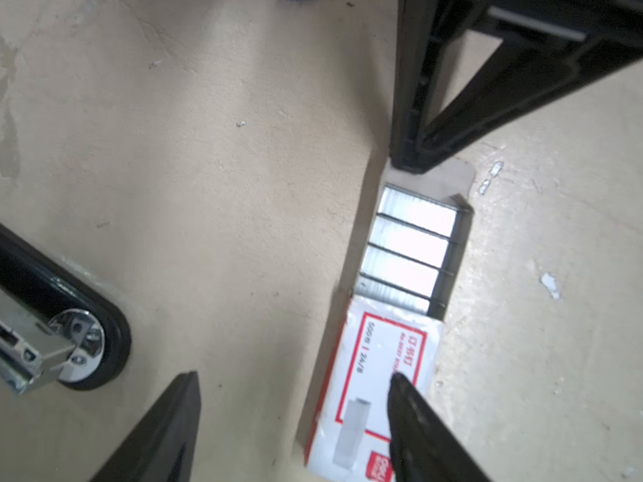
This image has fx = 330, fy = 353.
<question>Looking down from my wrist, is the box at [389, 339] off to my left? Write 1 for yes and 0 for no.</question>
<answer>0</answer>
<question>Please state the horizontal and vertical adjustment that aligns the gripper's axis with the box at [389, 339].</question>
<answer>It's 4.4 cm right and 2.4 cm down in the gripper's frame.</answer>
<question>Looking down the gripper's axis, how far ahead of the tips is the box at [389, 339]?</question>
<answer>3.9 cm more.</answer>
